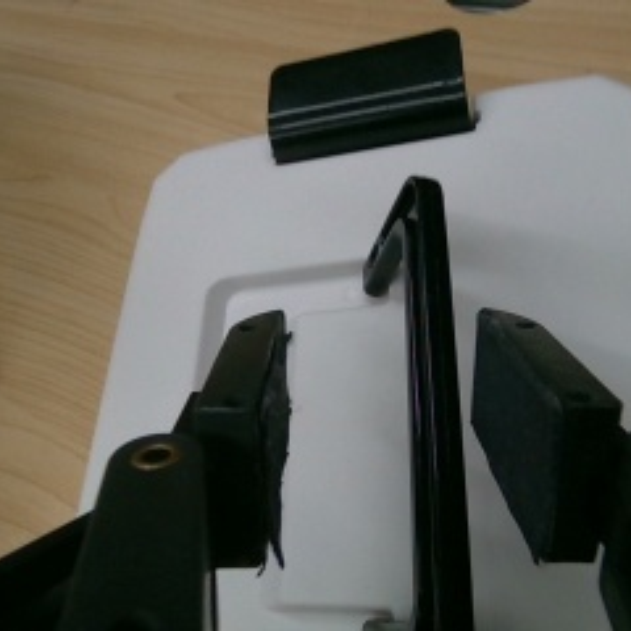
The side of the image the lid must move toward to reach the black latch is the left.
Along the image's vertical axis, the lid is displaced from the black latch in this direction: down.
